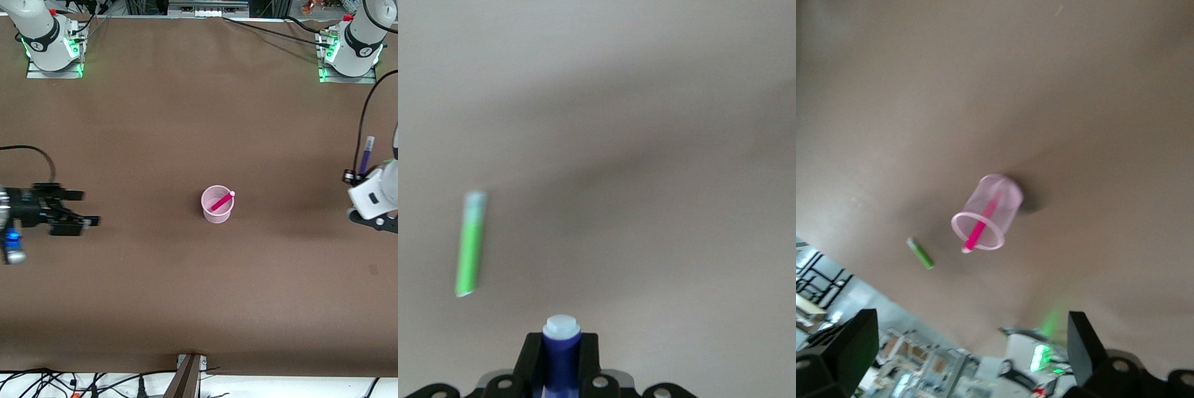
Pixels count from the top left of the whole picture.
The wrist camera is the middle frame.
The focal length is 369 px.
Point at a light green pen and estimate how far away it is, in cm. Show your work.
Location: (471, 245)
Endpoints: (460, 243), (482, 245)
Size in pixels = √((482 - 460)² + (245 - 243)²) = 22 px
True size ≈ 2.5 cm
Depth = focal length · true size / size in pixels = 369 · 2.5 / 22 = 41.9 cm
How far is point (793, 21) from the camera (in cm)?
32.1
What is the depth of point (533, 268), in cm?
43.2
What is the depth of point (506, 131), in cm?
35.5
